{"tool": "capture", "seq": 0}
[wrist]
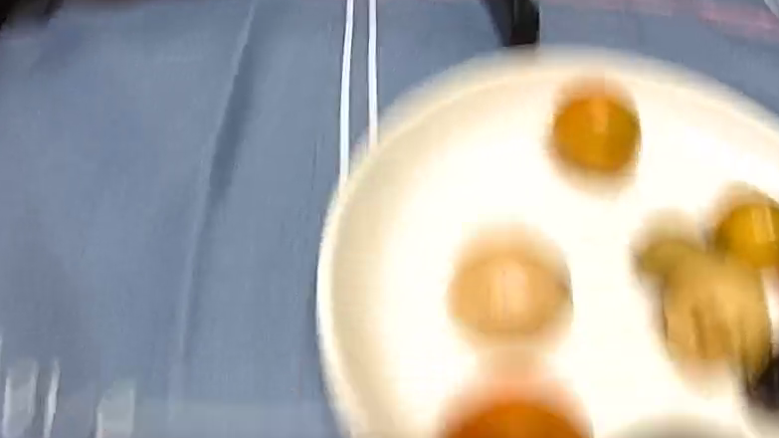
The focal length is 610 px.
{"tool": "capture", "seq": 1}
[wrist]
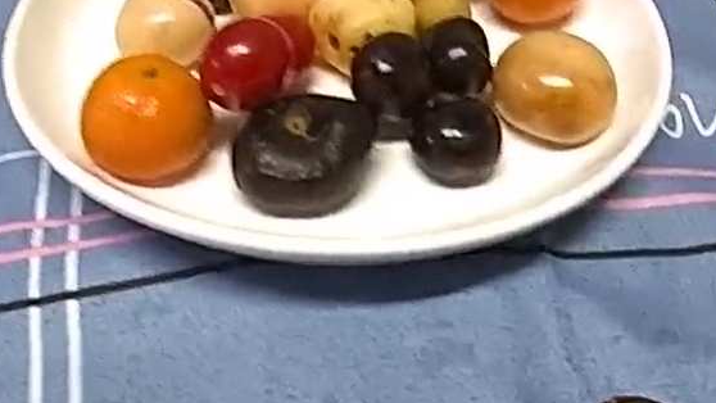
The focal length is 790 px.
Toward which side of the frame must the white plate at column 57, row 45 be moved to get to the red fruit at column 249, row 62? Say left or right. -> right
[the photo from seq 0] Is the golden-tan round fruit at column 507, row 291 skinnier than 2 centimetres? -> no
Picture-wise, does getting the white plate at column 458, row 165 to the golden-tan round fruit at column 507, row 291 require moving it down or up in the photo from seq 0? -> down
